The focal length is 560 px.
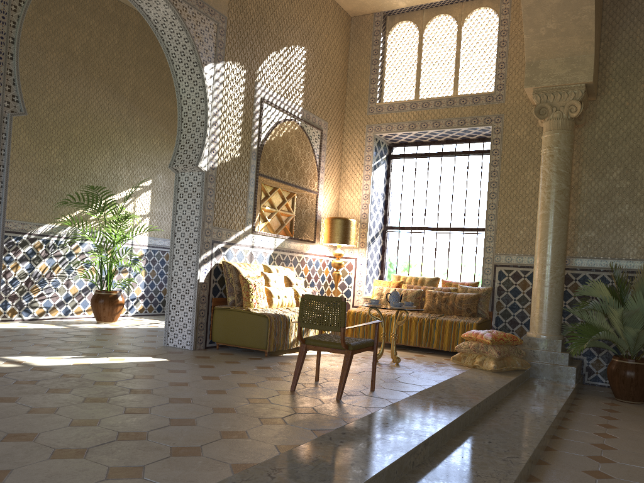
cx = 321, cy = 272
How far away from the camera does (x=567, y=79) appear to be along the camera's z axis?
1045cm

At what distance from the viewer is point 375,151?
45.0 ft

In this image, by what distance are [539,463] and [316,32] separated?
10.3m

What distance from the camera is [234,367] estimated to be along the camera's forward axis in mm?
8243

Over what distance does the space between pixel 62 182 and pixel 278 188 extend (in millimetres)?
5138

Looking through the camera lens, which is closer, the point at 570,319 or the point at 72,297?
the point at 570,319

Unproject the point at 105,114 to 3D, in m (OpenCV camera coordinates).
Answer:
(-5.36, -3.93, 13.83)

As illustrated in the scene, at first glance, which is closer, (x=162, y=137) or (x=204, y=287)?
(x=204, y=287)

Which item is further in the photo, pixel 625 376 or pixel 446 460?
pixel 625 376

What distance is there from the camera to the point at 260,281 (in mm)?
10094

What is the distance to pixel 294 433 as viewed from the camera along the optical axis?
5073 millimetres

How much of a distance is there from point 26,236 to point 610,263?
1192 centimetres

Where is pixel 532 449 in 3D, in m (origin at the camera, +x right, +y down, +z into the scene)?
(2.16, 1.82, 5.70)

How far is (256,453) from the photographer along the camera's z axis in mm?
4430

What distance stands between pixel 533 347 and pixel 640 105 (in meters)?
5.14

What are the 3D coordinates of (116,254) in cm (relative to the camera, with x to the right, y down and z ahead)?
(-488, -43, 1321)

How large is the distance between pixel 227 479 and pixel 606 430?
5821mm

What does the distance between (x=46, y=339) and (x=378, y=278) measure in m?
7.80

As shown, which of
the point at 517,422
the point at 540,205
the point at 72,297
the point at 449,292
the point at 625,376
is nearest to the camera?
the point at 517,422

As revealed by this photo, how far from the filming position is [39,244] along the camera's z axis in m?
12.5

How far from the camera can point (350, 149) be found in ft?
45.6

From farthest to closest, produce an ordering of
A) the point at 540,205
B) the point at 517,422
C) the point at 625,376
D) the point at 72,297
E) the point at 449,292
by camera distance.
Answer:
1. the point at 72,297
2. the point at 449,292
3. the point at 540,205
4. the point at 625,376
5. the point at 517,422

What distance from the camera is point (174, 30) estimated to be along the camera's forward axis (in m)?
9.16
